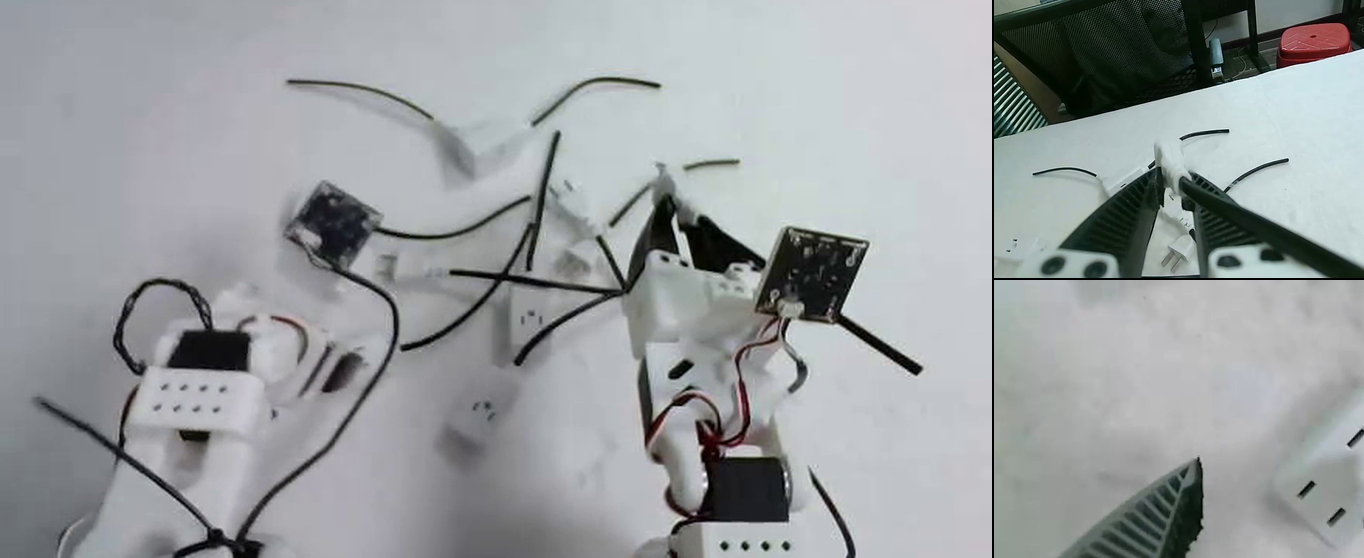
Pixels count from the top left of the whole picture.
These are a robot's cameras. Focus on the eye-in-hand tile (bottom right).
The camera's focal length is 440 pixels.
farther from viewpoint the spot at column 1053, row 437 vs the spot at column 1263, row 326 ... the spot at column 1053, row 437
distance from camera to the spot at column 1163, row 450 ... 16.8 cm
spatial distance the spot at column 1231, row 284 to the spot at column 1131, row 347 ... 4.4 cm
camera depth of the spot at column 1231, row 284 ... 15.5 cm
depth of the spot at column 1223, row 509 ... 16.3 cm
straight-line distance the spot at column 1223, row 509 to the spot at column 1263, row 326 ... 6.8 cm
